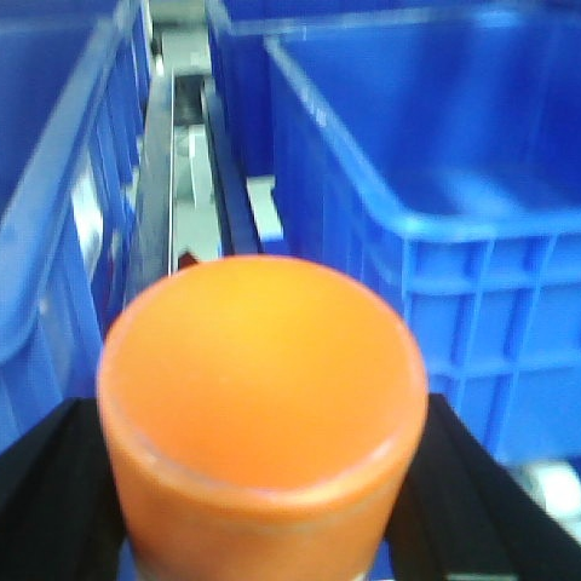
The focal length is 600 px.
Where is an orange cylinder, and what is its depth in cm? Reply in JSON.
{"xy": [260, 363], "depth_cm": 8.5}
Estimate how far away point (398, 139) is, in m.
0.65
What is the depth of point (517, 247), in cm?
25.3
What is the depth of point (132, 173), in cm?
65.1
